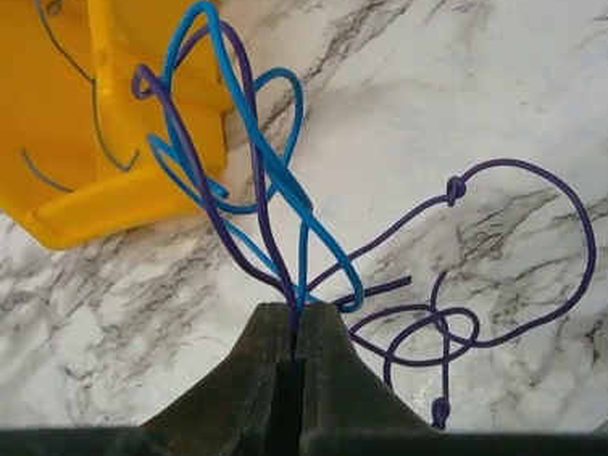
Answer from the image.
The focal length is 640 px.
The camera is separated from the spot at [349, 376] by 9.7 cm.
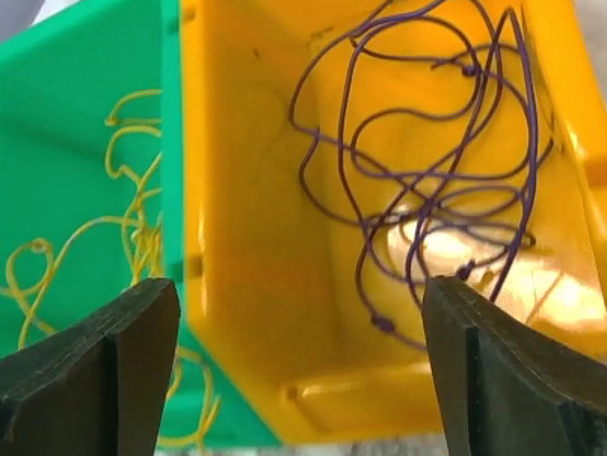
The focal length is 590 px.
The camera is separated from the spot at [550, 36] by 13.8 cm.
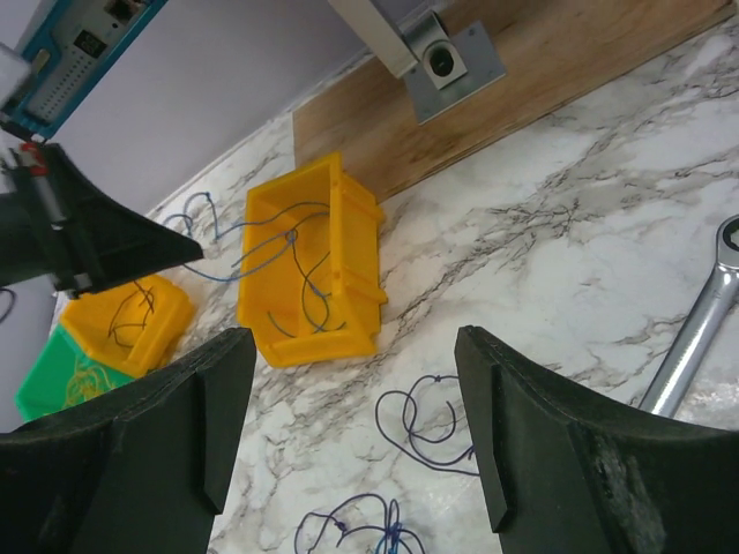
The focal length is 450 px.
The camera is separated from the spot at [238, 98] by 66.8 cm.
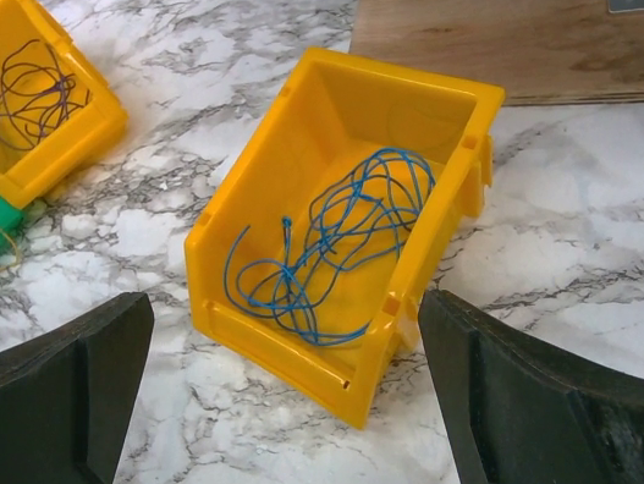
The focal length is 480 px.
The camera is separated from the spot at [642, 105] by 29.6 cm.
